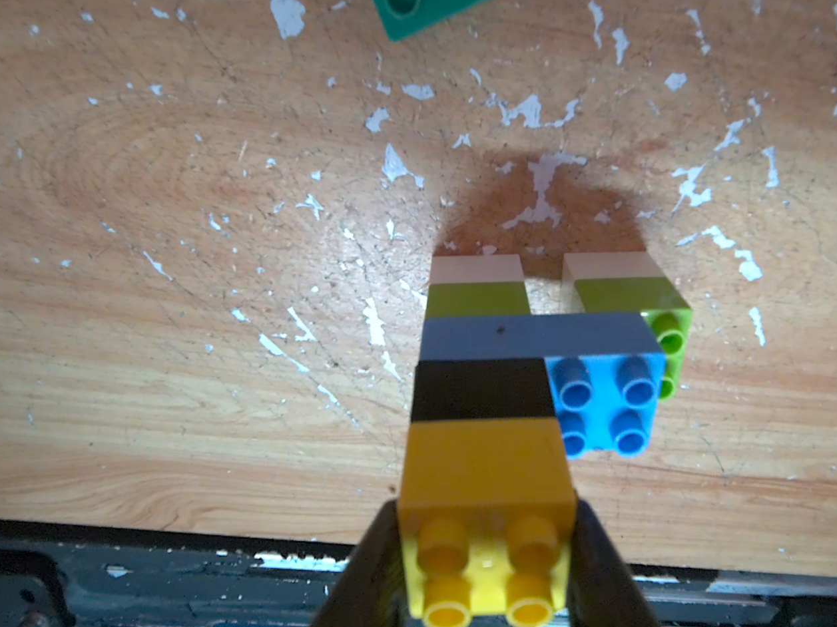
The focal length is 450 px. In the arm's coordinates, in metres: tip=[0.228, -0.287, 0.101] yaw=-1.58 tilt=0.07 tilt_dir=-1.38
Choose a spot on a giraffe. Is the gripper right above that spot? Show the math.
Giraffe: at (524, 365)
Going straight down, the gripper lands at: (480, 521)
Offset right in the picture ≈ 0.013 m
Offset up in the picture ≈ 0.019 m
Picture right, in the arm's axes = (cos(yaw), sin(yaw)) = (cos(-1.58), sin(-1.58)) = (-0.009, -1.000)
Picture up, in the arm's axes = (-sin(yaw), cos(yaw)) = (1.000, -0.009)
Move = offset right × picture right + offset up × picture up = 0.013 × (-0.009, -1.000) + 0.019 × (1.000, -0.009) = (0.019, -0.013) m
Goal = tip + move = (0.228, -0.287) + (0.019, -0.013) = (0.247, -0.300) m
Distance to move = √(0.019² + (-0.013)²) = 0.023 m
Lined up (within 0.02 m)? 0.023 ≥ 0.02, so no
